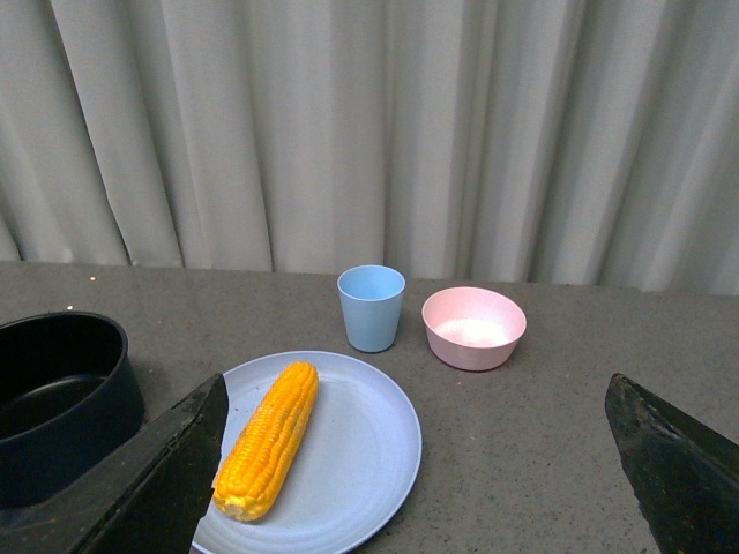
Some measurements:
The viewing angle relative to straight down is 60°.
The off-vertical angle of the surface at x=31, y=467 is 7°.
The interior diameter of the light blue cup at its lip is 2.7 in.
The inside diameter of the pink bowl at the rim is 4.4 in.
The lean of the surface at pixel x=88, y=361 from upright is 5°.
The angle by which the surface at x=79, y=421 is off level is 87°.
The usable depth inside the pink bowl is 1.7 in.
